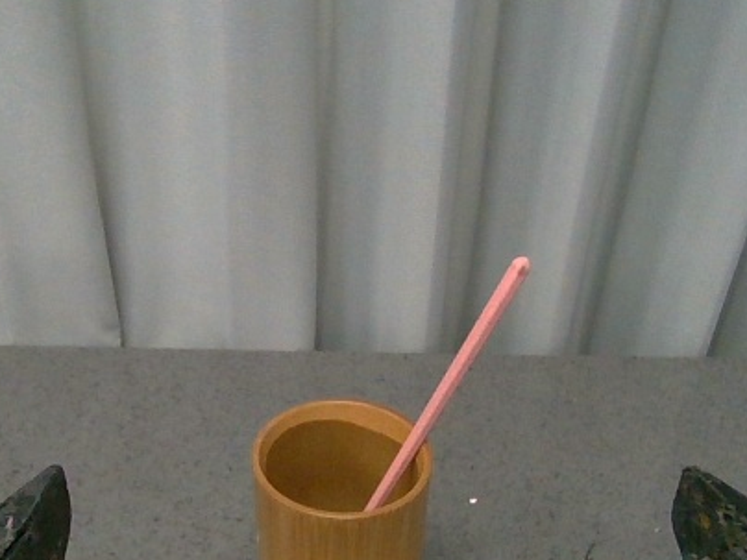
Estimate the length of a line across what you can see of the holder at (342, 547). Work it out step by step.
Physical span ≈ 7.4 cm
Edge pixels: (259, 549), (420, 549)
Span in the image = 420 − 259 = 161 px
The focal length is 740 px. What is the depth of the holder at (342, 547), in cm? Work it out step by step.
Distance from the camera = focal length × physical span / span in the image = 740 × 7.4 / 161 = 34.0 cm
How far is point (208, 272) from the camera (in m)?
0.617
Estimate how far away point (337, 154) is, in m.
0.600
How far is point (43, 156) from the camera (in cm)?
55.2
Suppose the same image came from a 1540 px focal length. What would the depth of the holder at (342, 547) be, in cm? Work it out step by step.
Distance from the camera = focal length × physical span / span in the image = 1540 × 7.4 / 161 = 70.8 cm
